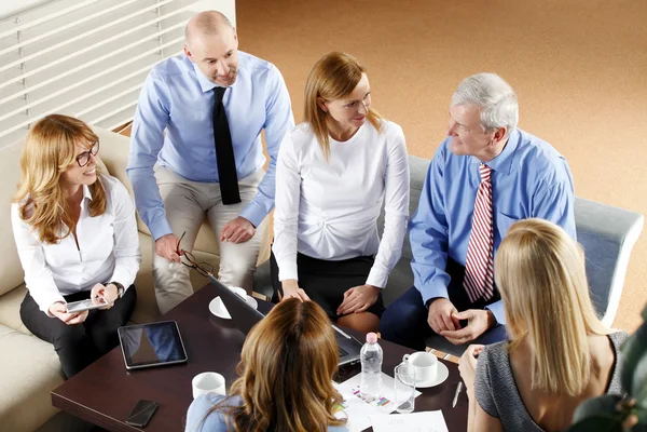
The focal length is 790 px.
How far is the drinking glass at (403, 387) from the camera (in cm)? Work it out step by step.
Edge pixels: (405, 355), (406, 413)
Real size ≈ 15.6 cm
Size in pixels = sqrt((406 - 405)^2 + (413 - 355)^2) = 58 px
Depth = focal length * real size / size in pixels = 790 * 15.6 / 58 = 212.5 cm
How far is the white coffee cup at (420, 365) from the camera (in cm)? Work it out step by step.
Edge pixels: (422, 351), (422, 382)
Real size ≈ 8.6 cm
Size in pixels = 382 - 351 = 31 px
Depth = focal length * real size / size in pixels = 790 * 8.6 / 31 = 219.2 cm
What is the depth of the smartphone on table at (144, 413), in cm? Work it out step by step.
Edge pixels: (151, 400), (134, 427)
Real size ≈ 8.3 cm
Size in pixels = sqrt((151 - 134)^2 + (427 - 400)^2) = 32 px
Depth = focal length * real size / size in pixels = 790 * 8.3 / 32 = 204.9 cm
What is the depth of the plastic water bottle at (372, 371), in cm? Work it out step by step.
Edge pixels: (371, 332), (370, 402)
Real size ≈ 19.5 cm
Size in pixels = sqrt((371 - 370)^2 + (402 - 332)^2) = 70 px
Depth = focal length * real size / size in pixels = 790 * 19.5 / 70 = 220.1 cm
